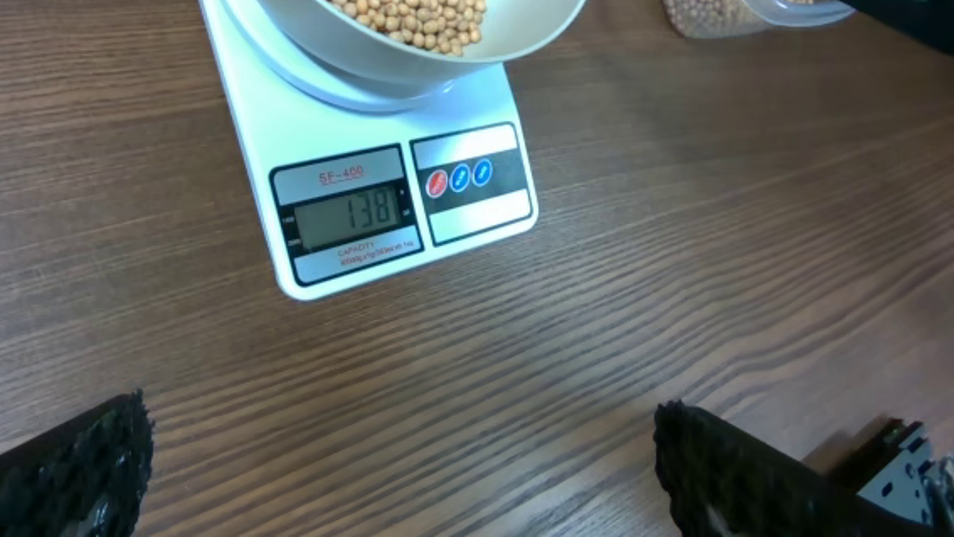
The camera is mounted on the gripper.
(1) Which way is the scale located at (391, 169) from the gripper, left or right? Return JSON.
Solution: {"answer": "left"}
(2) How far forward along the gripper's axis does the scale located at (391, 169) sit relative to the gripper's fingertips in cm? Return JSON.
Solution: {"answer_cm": 18.6}
